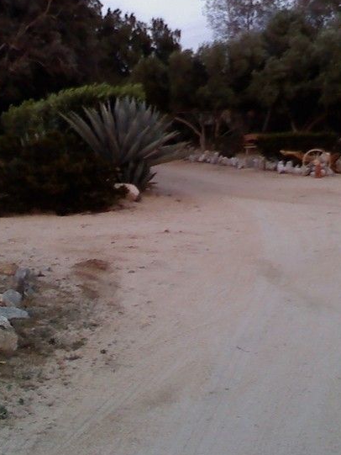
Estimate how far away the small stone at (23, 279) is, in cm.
875.0
